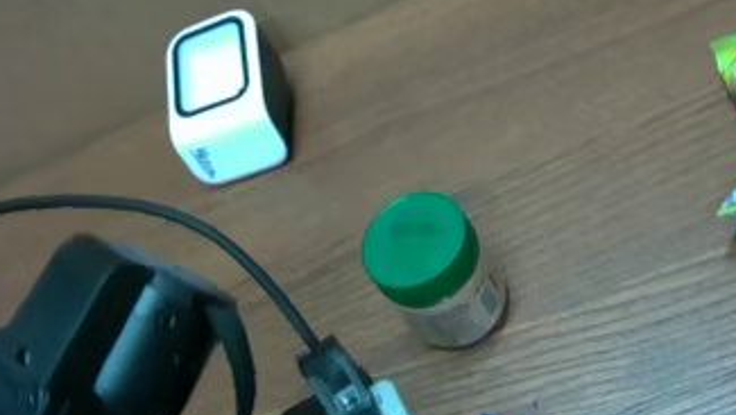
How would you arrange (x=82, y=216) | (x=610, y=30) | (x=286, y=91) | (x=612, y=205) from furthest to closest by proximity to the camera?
(x=82, y=216), (x=286, y=91), (x=610, y=30), (x=612, y=205)

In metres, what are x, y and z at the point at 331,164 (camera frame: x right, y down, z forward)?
(-0.029, -0.036, 0.614)

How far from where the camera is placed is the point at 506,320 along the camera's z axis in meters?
0.461

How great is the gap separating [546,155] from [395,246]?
16.1 cm

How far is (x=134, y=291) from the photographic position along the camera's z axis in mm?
271

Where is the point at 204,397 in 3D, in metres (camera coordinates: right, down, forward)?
(-0.114, 0.134, 0.531)

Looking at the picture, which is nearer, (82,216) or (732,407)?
(732,407)

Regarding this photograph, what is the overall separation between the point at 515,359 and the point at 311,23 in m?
0.414

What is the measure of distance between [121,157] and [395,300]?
1.426 ft

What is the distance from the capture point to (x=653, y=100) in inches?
19.97

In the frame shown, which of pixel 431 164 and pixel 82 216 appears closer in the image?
pixel 431 164

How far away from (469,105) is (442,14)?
12.4 cm

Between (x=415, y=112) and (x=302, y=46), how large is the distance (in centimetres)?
18.0

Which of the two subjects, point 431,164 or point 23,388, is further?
point 431,164

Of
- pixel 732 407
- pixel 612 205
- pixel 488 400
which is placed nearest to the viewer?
pixel 732 407

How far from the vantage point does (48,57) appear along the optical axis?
28.64 inches

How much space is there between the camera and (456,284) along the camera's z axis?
1.348 ft

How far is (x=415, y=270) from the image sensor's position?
409 millimetres

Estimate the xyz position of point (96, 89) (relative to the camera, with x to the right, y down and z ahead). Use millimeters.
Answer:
(-271, -118, 759)

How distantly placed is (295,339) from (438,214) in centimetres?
16.4

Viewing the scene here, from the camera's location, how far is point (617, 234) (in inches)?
18.17

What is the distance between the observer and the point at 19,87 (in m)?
0.749

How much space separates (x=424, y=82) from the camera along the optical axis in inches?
24.51
